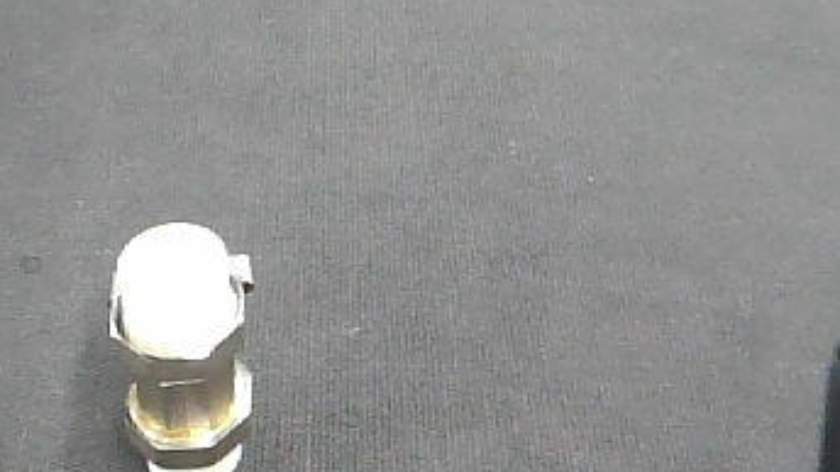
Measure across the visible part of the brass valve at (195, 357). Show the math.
Actual size ≈ 3.5 cm
Edges: (125, 357), (240, 357)
Apparent size = 240 - 125 = 115 px
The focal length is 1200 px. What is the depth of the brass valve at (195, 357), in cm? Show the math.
Distance from the camera = focal length * actual size / apparent size = 1200 * 3.5 / 115 = 36.5 cm
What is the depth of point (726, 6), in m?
0.64
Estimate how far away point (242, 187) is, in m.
0.52
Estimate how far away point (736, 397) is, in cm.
44.5
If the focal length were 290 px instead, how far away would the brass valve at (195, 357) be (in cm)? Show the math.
Distance from the camera = focal length * actual size / apparent size = 290 * 3.5 / 115 = 8.8 cm
